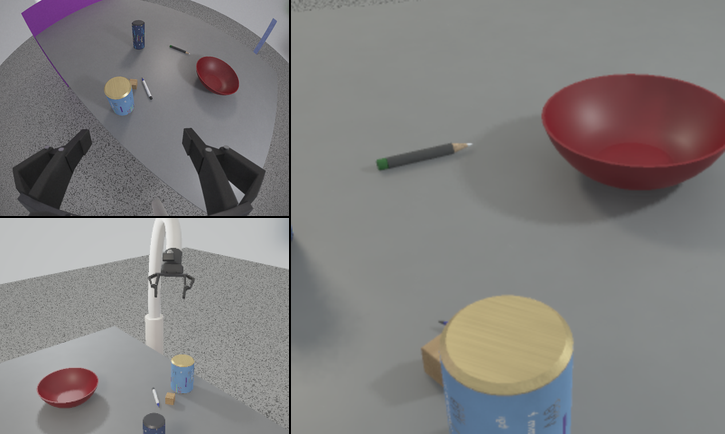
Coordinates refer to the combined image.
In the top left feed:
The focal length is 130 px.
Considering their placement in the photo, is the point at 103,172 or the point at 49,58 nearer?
the point at 49,58

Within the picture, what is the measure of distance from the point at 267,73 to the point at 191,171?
2.521 feet

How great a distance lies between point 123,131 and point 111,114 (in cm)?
7.1

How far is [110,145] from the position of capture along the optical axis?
3.824 feet

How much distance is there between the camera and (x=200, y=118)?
40.4cm

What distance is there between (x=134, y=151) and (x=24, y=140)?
68.37 inches

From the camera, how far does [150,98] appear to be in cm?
42.9

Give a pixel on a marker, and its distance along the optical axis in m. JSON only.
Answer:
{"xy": [179, 49], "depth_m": 0.547}

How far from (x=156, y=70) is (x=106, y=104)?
0.232 meters

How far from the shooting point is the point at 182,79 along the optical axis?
47.5 cm

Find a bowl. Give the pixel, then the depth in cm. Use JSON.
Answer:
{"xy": [217, 76], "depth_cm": 48.3}

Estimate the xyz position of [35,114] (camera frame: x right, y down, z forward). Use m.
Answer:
(-1.449, 0.093, 1.302)

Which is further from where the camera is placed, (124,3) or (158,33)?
(124,3)

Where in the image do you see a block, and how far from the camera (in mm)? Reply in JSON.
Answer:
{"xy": [133, 84], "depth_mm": 433}

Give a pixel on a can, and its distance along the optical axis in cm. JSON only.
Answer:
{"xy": [119, 95], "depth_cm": 31.3}

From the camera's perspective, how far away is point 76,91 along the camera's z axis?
0.452 metres

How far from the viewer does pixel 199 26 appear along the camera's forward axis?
27.26 inches

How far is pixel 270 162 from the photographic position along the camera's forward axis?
0.991 meters

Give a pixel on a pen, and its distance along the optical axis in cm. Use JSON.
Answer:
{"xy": [147, 89], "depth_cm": 44.3}

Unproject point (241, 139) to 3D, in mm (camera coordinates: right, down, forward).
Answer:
(347, 112, 364)

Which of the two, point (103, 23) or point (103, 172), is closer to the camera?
point (103, 23)

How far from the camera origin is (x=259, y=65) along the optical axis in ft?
1.809
